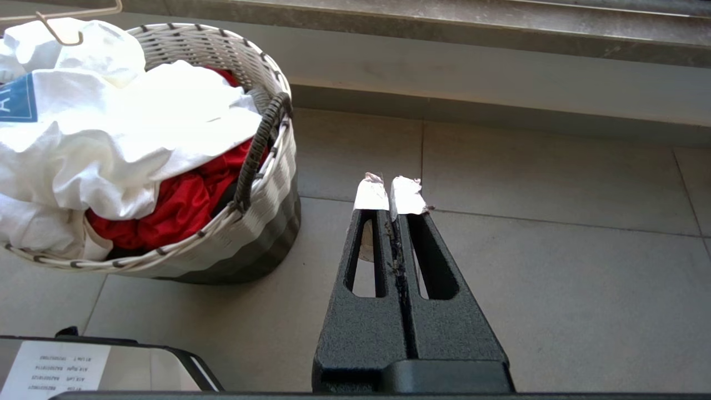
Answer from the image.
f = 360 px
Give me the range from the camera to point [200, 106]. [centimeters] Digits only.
42.1

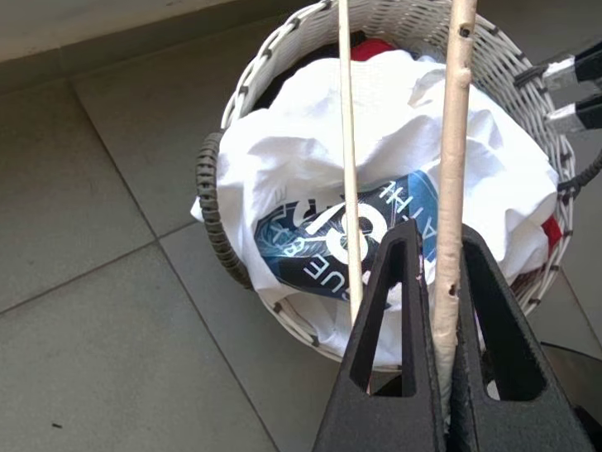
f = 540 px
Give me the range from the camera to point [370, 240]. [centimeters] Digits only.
39.5

